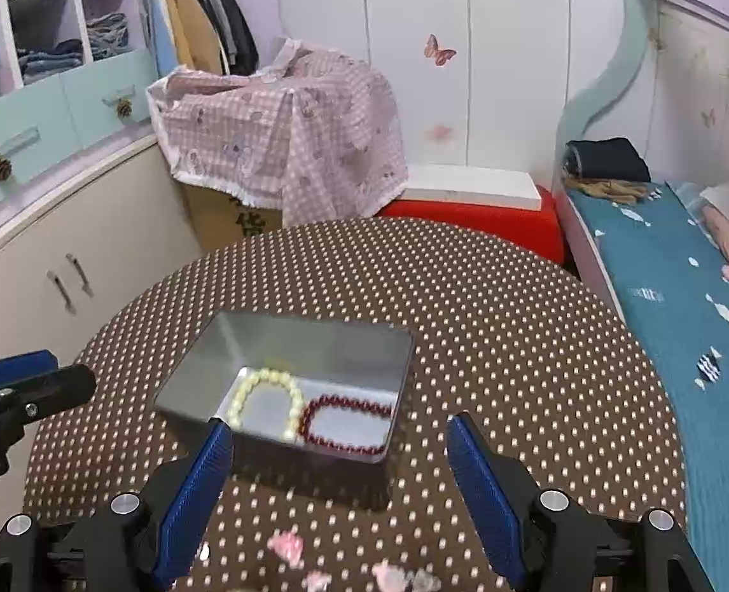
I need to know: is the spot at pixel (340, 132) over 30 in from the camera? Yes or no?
yes
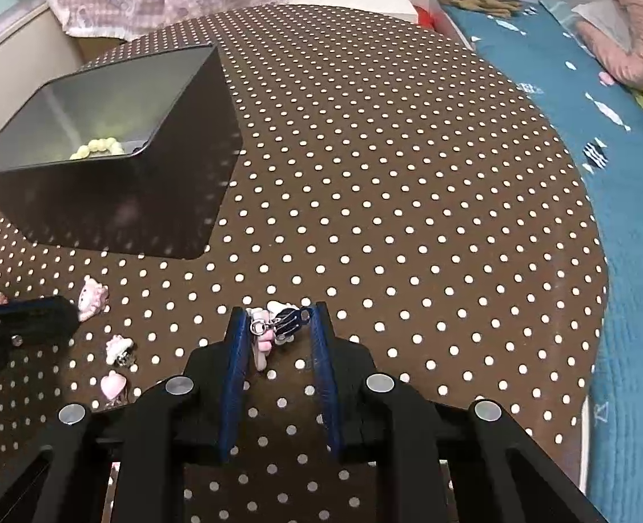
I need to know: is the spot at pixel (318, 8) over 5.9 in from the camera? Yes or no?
yes
